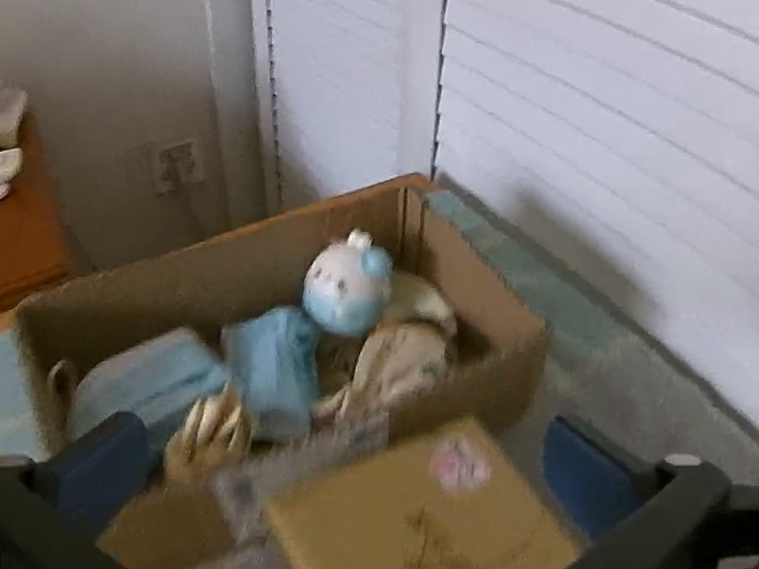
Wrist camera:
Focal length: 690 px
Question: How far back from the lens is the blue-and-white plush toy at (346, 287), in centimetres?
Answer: About 35 cm.

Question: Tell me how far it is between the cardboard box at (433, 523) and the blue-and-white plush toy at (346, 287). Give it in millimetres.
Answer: About 144 mm.

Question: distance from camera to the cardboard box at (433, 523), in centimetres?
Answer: About 23 cm.

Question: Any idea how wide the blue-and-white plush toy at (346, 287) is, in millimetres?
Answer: About 44 mm.

